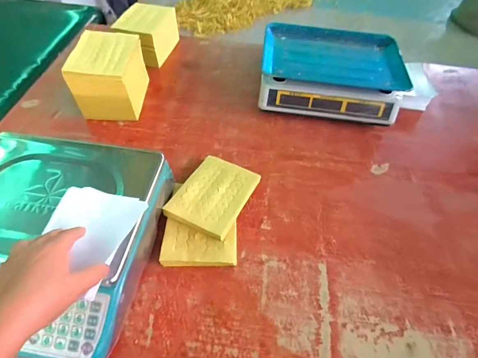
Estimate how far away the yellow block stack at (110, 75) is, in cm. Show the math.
Endpoints: (106, 31), (106, 120)
True span ≈ 20.5 cm
Span in the image = 120 − 31 = 89 px
Focal length ≈ 320 px
Distance from the camera = focal length × true span ÷ span in the image = 320 × 20.5 ÷ 89 = 73.7 cm
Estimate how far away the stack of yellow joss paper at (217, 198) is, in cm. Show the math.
Endpoints: (231, 162), (192, 227)
True span ≈ 14.3 cm
Span in the image = √((231 − 192)² + (227 − 162)²) = 76 px
Distance from the camera = focal length × true span ÷ span in the image = 320 × 14.3 ÷ 76 = 60.2 cm
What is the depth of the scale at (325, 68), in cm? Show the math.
Endpoints: (260, 67), (412, 83)
True span ≈ 38.4 cm
Span in the image = √((412 − 260)² + (83 − 67)²) = 153 px
Distance from the camera = focal length × true span ÷ span in the image = 320 × 38.4 ÷ 153 = 80.3 cm
